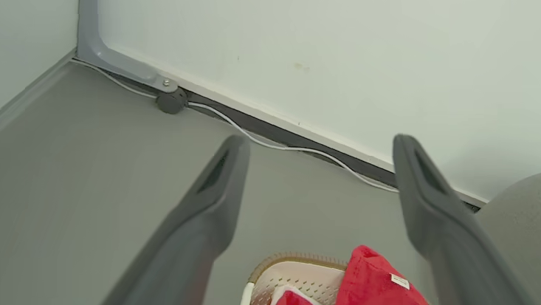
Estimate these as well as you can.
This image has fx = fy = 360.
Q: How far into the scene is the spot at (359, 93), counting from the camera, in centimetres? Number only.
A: 68.9
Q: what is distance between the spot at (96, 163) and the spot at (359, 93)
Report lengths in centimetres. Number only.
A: 47.9
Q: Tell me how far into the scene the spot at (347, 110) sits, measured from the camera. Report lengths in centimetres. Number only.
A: 71.9
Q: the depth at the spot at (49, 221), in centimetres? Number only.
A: 51.9
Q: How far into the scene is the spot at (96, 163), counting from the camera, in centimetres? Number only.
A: 60.1
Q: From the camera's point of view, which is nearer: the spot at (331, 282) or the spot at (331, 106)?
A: spot at (331, 282)
